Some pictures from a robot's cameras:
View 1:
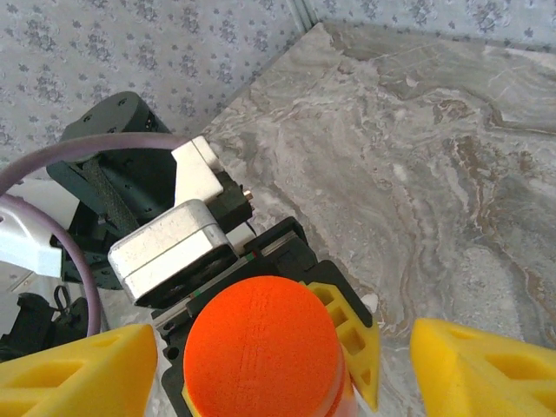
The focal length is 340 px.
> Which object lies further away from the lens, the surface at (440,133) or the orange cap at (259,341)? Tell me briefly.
Looks like the surface at (440,133).
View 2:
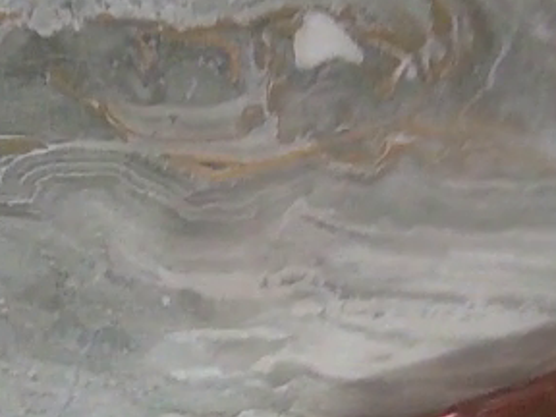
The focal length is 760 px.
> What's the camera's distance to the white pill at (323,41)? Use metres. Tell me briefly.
Approximately 0.228 meters.
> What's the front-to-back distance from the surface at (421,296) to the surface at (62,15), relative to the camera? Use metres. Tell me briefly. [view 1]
My estimate is 0.211 meters.
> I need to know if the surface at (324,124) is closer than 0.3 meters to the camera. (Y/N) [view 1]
N.
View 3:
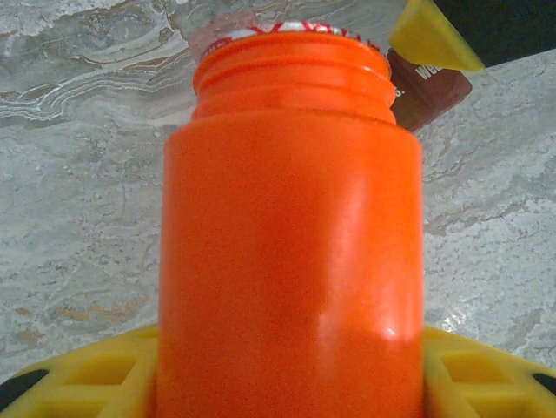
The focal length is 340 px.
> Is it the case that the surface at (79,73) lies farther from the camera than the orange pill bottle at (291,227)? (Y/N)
Y.
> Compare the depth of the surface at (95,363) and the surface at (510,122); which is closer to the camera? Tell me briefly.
Looks like the surface at (95,363).
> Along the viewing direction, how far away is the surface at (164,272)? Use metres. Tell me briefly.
It's roughly 0.064 meters from the lens.
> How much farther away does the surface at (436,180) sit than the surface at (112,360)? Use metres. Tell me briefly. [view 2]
It's 0.032 meters farther away.
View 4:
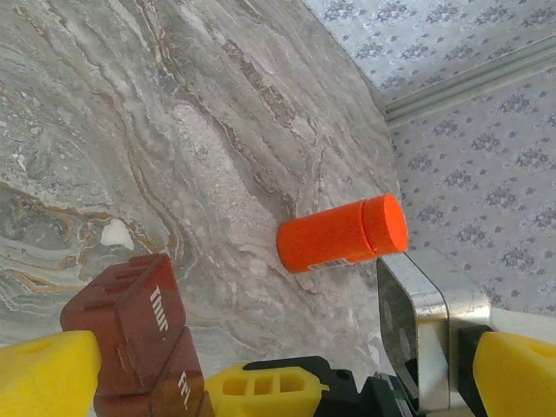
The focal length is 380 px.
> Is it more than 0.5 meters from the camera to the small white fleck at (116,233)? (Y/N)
N.
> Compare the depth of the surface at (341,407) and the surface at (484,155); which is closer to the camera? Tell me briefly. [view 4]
The surface at (341,407) is nearer the lens.
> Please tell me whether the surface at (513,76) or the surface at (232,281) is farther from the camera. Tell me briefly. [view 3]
The more distant is the surface at (513,76).
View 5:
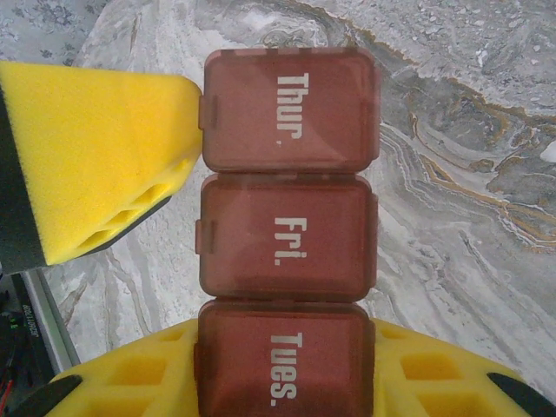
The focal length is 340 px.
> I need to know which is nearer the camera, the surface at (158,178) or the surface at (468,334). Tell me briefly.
The surface at (158,178) is closer to the camera.
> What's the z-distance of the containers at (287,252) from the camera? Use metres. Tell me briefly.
I'd estimate 0.074 meters.
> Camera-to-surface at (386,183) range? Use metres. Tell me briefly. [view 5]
About 0.177 meters from the camera.
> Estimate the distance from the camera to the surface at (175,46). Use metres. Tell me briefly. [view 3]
Roughly 0.172 meters from the viewpoint.
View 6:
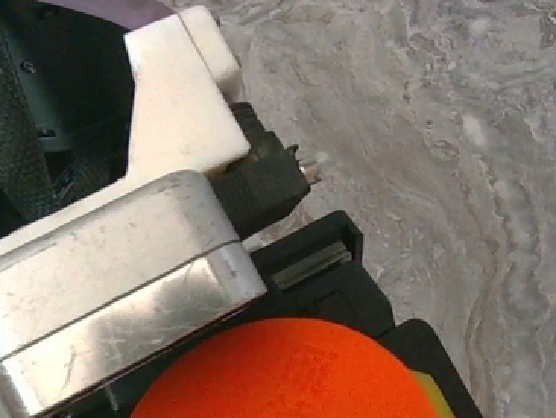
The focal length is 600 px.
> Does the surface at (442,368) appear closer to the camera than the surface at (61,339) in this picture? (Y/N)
N.
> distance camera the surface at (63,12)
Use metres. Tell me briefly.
I'd say 0.145 meters.
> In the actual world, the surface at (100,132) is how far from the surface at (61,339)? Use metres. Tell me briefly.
That's roughly 0.104 meters.
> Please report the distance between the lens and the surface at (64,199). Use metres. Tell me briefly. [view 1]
It's roughly 0.245 meters from the lens.
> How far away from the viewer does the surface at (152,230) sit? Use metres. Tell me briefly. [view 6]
Maybe 0.087 meters.
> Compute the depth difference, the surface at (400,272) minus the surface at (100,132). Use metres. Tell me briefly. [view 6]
Depth difference is 0.213 meters.
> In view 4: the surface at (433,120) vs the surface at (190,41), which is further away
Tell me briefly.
Farther: the surface at (433,120)
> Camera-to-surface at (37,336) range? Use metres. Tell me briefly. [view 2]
0.195 meters from the camera.
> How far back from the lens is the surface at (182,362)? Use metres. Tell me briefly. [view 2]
Its depth is about 0.203 meters.
